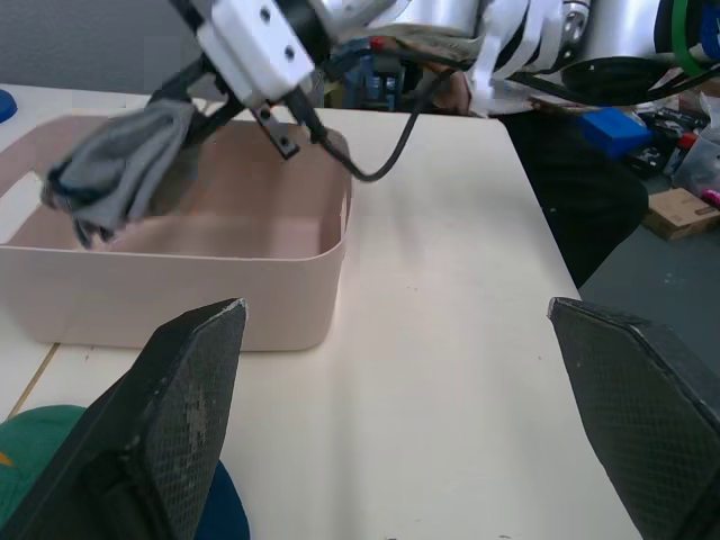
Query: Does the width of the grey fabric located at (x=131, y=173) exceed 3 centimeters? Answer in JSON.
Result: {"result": true}
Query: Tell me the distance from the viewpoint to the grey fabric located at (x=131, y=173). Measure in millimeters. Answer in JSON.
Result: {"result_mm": 236}
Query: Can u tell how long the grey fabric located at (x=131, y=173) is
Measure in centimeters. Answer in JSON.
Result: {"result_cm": 7.9}
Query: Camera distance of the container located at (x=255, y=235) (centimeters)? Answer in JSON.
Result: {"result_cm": 39.4}
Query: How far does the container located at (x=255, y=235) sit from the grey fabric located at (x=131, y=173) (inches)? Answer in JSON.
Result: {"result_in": 6.4}
